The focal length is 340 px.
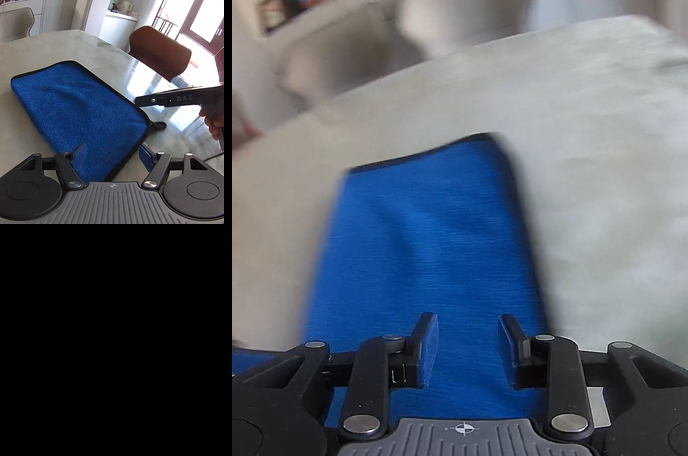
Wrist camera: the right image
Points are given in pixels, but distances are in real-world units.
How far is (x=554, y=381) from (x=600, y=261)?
6.55 inches

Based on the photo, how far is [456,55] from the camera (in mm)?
589

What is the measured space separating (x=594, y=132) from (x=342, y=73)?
3.622ft

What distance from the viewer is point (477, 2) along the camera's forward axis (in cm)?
98.0

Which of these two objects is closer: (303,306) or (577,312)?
(577,312)

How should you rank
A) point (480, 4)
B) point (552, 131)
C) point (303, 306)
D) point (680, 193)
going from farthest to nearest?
point (480, 4) > point (552, 131) > point (303, 306) > point (680, 193)

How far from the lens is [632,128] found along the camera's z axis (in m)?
0.298

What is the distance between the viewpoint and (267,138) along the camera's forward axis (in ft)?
2.316

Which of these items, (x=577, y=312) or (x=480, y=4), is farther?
(x=480, y=4)

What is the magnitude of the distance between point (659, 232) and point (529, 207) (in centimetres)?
10.3

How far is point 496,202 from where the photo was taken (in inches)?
10.91

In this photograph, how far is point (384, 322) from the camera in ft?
0.767

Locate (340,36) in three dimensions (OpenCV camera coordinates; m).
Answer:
(-0.420, -0.673, 1.052)

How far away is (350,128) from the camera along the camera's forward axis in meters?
0.523

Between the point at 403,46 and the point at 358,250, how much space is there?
110.3cm

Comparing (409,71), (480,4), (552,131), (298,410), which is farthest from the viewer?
(480,4)

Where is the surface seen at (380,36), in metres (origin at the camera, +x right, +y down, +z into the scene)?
(-0.264, -0.636, 1.027)

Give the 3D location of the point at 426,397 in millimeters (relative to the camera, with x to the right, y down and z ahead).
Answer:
(-20, 99, 189)

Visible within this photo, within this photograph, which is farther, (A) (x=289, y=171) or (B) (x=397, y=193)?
(A) (x=289, y=171)

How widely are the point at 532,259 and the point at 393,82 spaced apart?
0.498 meters

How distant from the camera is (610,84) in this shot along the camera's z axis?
362mm

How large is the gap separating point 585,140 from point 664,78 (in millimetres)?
158

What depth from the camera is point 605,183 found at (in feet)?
0.867
